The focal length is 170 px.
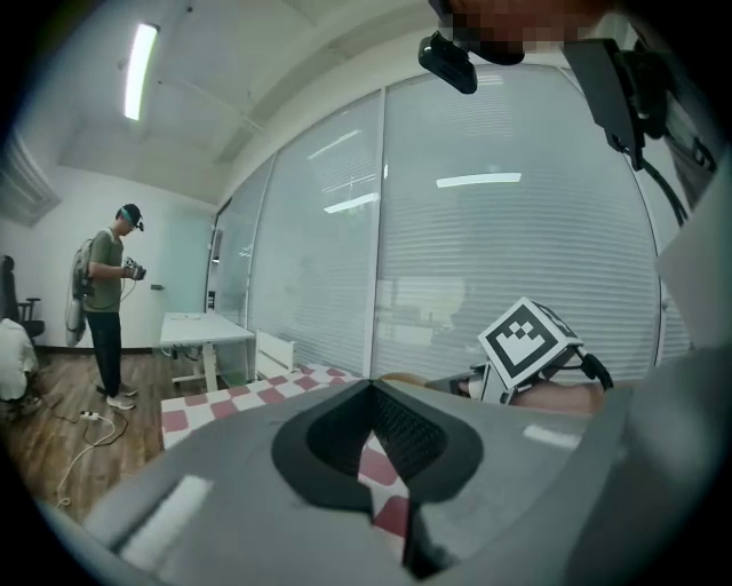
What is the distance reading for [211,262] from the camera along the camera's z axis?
209.5cm

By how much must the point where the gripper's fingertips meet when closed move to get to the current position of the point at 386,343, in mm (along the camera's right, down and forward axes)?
(56, 124, 486)

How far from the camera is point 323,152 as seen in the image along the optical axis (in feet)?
2.750

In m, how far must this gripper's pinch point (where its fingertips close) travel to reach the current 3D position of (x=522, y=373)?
0.116

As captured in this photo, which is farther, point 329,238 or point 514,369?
point 329,238

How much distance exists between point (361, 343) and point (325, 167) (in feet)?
3.032

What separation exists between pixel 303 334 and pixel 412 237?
655mm

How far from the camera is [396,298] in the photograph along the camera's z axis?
58.9 centimetres

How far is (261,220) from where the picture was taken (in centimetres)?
112.5

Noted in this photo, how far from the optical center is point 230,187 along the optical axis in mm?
1816

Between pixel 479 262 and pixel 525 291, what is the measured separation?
0.156 meters

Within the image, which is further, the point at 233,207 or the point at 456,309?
the point at 233,207

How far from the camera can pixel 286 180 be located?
3.296ft

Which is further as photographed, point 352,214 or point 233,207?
point 233,207

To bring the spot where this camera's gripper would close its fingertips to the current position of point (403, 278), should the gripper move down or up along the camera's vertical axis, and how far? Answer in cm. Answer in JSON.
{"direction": "up", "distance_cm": 10.5}

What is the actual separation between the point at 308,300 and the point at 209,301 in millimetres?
2398

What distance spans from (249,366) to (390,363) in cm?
113.7

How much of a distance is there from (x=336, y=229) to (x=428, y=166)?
1.486ft

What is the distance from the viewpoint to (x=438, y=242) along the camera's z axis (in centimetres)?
52.3

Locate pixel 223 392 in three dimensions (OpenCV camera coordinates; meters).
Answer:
(-0.401, 0.273, 0.358)

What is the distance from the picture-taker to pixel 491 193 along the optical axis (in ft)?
1.422

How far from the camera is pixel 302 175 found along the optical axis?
2.991 feet

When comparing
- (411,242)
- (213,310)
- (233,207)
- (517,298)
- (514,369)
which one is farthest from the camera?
(213,310)

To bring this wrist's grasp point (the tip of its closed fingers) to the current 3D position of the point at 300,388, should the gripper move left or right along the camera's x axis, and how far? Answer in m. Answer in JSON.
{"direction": "left", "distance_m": 0.218}

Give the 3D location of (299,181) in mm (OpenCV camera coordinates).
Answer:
(-429, -703, 924)

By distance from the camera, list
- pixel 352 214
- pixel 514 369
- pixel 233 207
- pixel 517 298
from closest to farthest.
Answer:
1. pixel 514 369
2. pixel 517 298
3. pixel 352 214
4. pixel 233 207

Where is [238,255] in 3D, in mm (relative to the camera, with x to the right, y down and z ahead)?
(-1146, -338, 1302)
